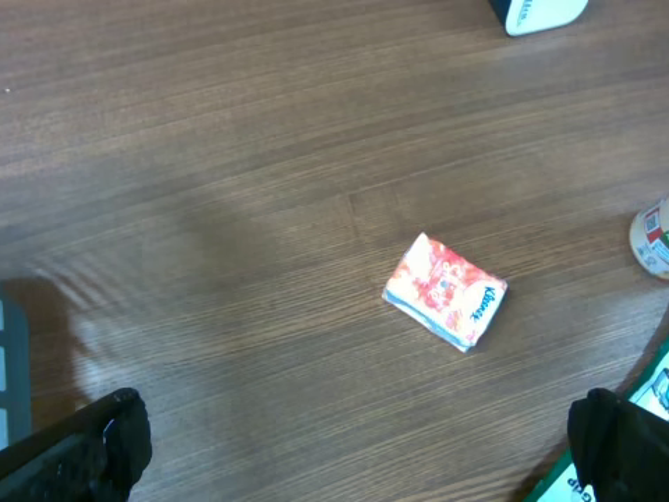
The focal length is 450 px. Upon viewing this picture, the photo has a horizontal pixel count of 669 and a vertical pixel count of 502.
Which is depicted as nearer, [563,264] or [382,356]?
[382,356]

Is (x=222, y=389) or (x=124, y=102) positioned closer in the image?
(x=222, y=389)

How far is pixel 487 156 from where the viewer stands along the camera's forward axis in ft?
1.248

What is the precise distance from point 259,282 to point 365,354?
0.310 feet

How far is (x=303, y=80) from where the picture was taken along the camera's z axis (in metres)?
0.408

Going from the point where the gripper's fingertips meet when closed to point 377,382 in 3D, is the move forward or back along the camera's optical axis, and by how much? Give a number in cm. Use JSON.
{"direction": "forward", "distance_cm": 22.0}

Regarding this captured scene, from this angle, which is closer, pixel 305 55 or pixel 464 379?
pixel 464 379

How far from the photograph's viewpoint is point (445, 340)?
1.065ft

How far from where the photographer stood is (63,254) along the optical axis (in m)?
0.349

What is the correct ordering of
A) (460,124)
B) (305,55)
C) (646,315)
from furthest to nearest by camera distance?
(305,55)
(460,124)
(646,315)

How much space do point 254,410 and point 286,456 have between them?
3.7 centimetres

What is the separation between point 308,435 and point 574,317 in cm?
21.4

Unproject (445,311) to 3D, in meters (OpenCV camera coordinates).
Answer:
(0.076, 0.042, 0.306)

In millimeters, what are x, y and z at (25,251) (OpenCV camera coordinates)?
(-229, 1, 351)

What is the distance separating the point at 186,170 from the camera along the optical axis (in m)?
0.375

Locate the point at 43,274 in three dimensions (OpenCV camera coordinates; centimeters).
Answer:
(-21.2, 1.7, 34.4)

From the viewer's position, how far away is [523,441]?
300mm

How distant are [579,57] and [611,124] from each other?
79 mm

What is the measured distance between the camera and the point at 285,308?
1.096 ft

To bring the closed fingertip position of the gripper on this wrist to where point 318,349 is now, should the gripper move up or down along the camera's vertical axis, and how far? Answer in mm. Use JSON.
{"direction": "down", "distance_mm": 36}

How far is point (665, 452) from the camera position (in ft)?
0.216

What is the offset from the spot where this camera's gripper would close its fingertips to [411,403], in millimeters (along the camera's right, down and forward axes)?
(48, 72, 215)

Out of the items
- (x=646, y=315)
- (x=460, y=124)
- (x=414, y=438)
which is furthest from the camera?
(x=460, y=124)

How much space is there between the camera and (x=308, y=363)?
1.049 ft

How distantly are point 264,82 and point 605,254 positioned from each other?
12.76 inches

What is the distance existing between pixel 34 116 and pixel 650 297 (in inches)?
20.58

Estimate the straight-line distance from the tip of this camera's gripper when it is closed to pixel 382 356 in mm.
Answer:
231
